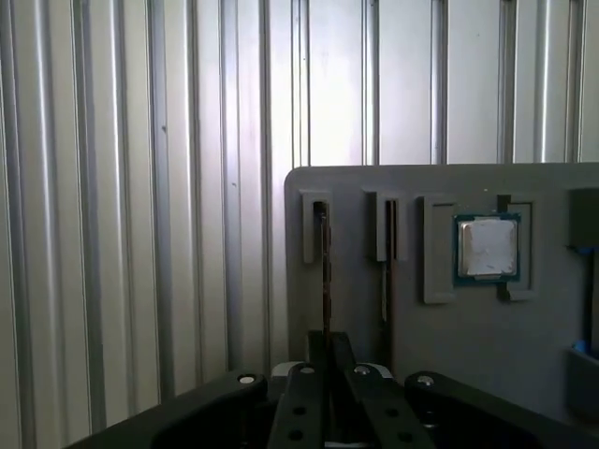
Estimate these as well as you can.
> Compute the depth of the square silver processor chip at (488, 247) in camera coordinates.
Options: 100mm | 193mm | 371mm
193mm
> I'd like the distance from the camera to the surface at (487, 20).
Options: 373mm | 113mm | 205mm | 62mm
205mm
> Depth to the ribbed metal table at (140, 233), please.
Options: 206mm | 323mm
206mm
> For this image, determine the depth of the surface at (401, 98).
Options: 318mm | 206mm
206mm
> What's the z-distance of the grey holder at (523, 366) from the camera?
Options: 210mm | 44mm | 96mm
210mm
